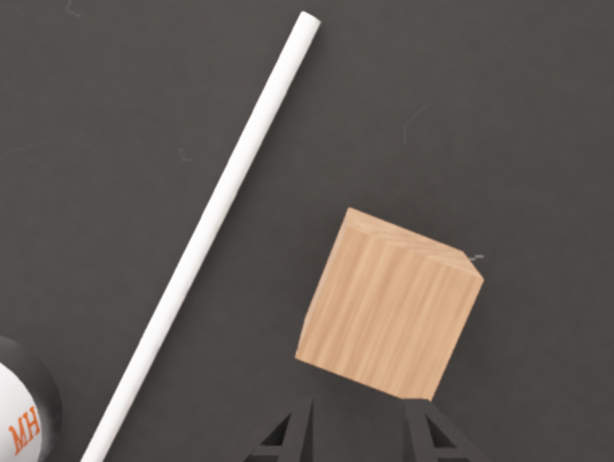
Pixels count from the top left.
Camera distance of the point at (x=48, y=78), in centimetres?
Around 20.8 cm.
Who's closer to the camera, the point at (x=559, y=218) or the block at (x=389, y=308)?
The block at (x=389, y=308) sits closer.
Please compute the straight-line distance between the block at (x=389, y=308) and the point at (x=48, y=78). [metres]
Approximately 0.116 m.
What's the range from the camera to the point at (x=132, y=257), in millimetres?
Close to 214 mm.
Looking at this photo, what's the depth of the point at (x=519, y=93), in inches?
It's about 7.8 in away.
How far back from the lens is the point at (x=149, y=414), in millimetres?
Close to 222 mm.
